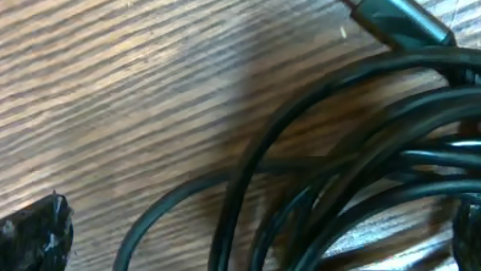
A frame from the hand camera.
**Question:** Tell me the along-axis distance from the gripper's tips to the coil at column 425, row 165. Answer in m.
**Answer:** 0.013 meters

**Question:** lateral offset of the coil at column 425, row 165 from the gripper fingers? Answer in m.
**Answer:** right by 0.042 meters

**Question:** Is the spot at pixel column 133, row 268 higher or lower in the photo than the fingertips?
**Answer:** lower

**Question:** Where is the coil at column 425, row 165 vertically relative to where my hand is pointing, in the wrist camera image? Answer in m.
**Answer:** up by 0.006 meters

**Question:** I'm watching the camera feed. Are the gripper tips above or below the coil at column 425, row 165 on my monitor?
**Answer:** below

